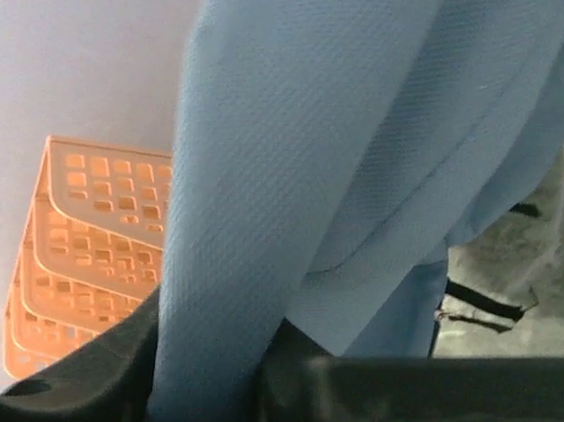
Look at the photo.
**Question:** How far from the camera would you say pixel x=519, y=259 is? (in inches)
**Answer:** Depth: 14.9 inches.

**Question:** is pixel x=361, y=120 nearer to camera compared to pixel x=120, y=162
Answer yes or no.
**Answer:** yes

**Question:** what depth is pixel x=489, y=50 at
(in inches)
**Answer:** I'd estimate 5.3 inches.

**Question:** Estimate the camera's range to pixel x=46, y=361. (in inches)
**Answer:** Maybe 24.1 inches.

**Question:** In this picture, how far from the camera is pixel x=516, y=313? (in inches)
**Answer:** Its depth is about 14.9 inches.

